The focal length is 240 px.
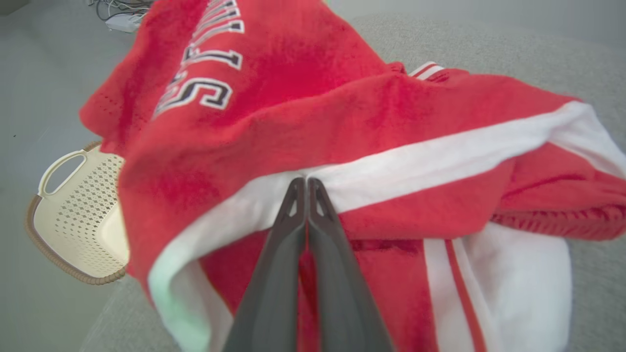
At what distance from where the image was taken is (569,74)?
0.191 m

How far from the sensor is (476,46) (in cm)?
23.0

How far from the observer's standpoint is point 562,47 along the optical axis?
0.722 ft

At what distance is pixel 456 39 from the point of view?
9.58 inches

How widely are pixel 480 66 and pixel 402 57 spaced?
0.068m

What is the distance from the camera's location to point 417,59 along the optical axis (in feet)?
0.741

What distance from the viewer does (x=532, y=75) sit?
7.60 inches

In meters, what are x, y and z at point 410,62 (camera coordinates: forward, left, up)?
(0.224, -0.091, 0.102)

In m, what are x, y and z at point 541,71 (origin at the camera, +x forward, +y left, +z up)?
(0.196, -0.194, 0.085)

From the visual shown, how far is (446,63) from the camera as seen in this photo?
8.53 inches

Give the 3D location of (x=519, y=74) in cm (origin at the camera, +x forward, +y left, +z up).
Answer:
(19.6, -17.4, 8.1)

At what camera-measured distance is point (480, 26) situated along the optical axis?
0.844 ft

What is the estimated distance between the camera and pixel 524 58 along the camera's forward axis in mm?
210
